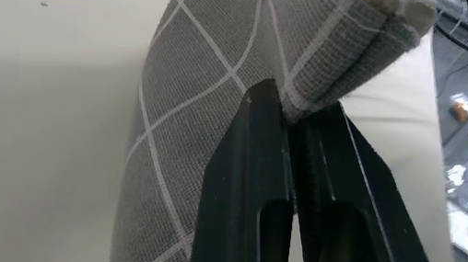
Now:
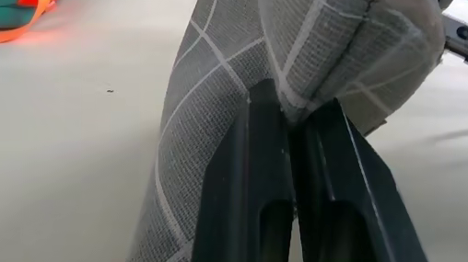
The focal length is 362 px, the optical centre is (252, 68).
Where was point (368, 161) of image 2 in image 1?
on the gripper
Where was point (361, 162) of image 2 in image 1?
on the gripper
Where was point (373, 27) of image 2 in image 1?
on the gripper
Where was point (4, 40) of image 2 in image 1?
out of view
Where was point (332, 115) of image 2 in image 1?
on the gripper
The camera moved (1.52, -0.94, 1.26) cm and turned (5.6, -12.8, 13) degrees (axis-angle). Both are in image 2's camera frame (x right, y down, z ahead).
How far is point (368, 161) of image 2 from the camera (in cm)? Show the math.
Same point in image 1: it moves with the camera, so can't triangulate
Depth by eye: about 6.3 cm
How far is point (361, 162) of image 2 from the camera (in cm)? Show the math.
Same point in image 1: it moves with the camera, so can't triangulate
Depth by eye: about 6.3 cm
